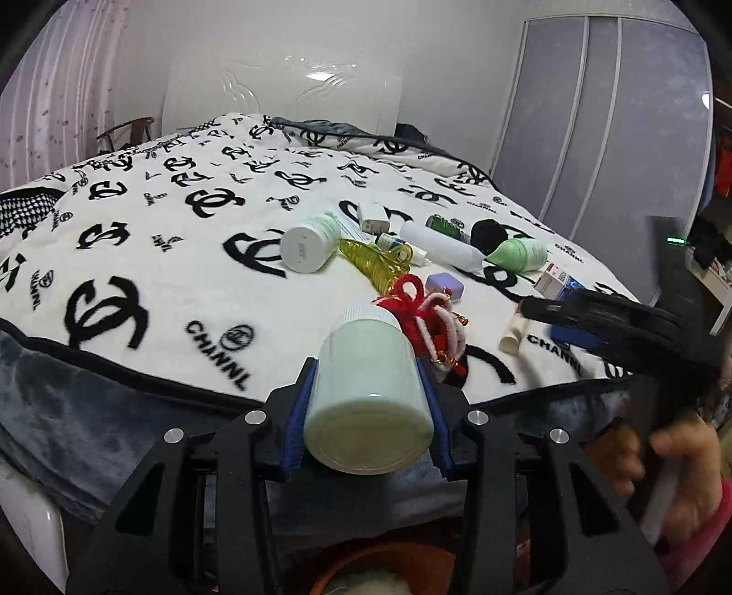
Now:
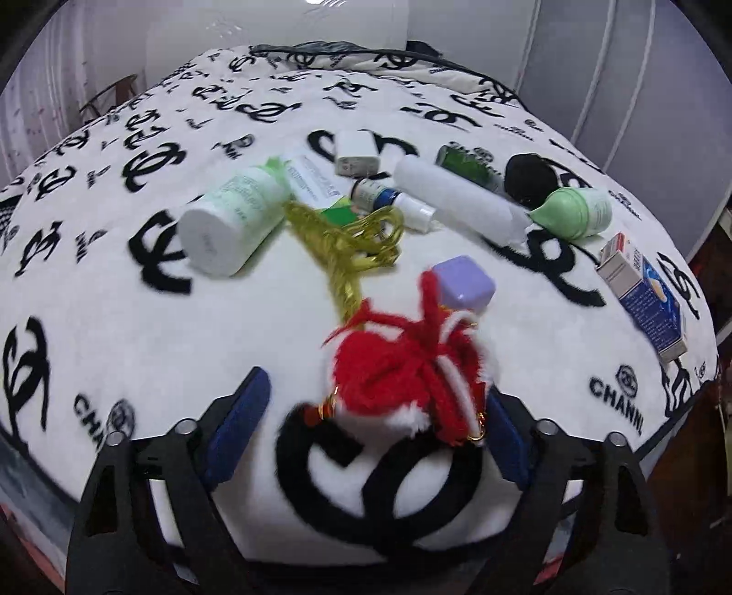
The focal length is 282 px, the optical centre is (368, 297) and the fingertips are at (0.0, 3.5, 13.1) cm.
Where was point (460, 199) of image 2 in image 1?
[442, 247]
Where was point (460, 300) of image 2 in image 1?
[444, 289]
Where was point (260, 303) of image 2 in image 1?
[333, 286]
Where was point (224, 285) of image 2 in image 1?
[308, 276]
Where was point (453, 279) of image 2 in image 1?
[440, 281]
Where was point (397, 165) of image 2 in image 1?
[401, 227]
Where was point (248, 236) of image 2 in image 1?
[326, 252]
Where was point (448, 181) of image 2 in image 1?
[434, 236]
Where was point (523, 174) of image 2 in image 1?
[484, 233]
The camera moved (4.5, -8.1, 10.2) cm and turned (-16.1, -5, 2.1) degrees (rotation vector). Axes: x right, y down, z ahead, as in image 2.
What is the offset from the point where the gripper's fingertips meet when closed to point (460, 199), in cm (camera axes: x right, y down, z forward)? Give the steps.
Match in image 1: (442, 247)
Lens distortion: too large to triangulate
Depth by eye: about 18.4 cm
Right of the camera: about 6.6 cm
Down from the camera: about -6.9 cm
Offset = (right, down, depth) - fingertips = (6.6, -6.9, 18.4) - (0.0, 3.5, 13.1) = (6.6, -10.4, 5.3) cm
Would the fingertips close on that exact spot? no
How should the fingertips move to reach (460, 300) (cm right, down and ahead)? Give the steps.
Match in image 1: (444, 289)
Lens distortion: small
Corrected for the turn = (444, 289) rotated by (16.1, 5, -2.1) degrees = (474, 202)
Disparity in y = 202 - 300 = -98 px
Pixels from centre = 202 - 297 = -95 px
Depth = (focal length * move down - pixels from centre * move ahead) / disparity = (282 * (-8.1) - (-95) * 10.2) / (-98) = (-2284.2 - (-969)) / (-98) = -1315.2 / (-98) = 13.4 cm
Right of the camera: about 4.6 cm
Down from the camera: about 0.2 cm
Offset = (right, down, depth) - fingertips = (4.6, 0.2, 13.4) - (0.0, 3.5, 13.1) = (4.6, -3.3, 0.3) cm
Would the fingertips close on that exact spot? no
